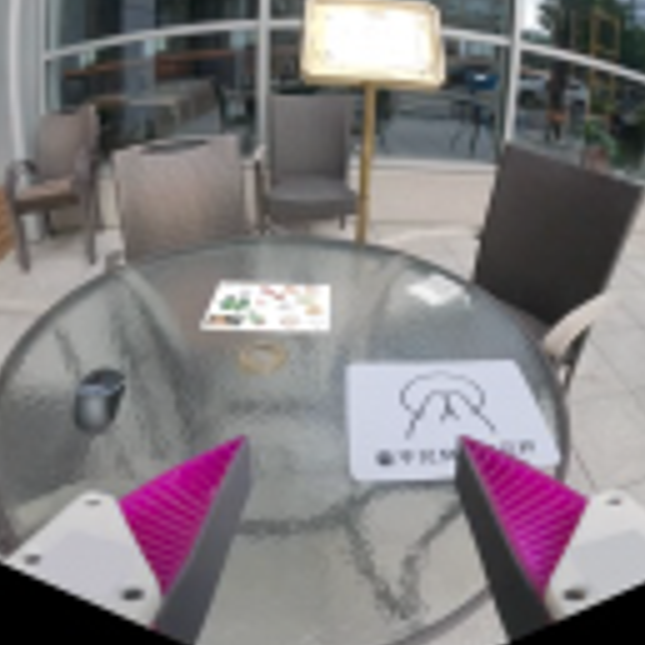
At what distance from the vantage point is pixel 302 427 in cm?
54.1

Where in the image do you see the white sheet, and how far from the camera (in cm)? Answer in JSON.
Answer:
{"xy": [447, 412], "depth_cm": 55.6}

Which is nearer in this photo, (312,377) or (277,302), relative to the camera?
(312,377)

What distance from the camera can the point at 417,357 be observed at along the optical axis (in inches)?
25.87

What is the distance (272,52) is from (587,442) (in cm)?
289.5

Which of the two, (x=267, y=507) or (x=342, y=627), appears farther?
(x=267, y=507)

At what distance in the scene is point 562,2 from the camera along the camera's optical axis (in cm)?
222.0

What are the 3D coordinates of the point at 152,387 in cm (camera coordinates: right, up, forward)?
(-24.4, -9.7, 59.2)

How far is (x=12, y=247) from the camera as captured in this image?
2.72 m

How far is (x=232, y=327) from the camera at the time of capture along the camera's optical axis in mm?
721

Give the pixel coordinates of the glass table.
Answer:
(87, 367)

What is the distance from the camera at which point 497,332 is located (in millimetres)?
703

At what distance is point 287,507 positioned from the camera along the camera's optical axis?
44.2 cm

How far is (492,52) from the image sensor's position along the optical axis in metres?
2.56

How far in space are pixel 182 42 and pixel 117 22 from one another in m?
0.60

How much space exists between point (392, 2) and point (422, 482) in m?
1.35

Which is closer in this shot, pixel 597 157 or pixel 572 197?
pixel 572 197

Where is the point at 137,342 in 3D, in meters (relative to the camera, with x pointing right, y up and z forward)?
(-0.305, -0.039, 0.679)

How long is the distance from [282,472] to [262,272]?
1.597ft
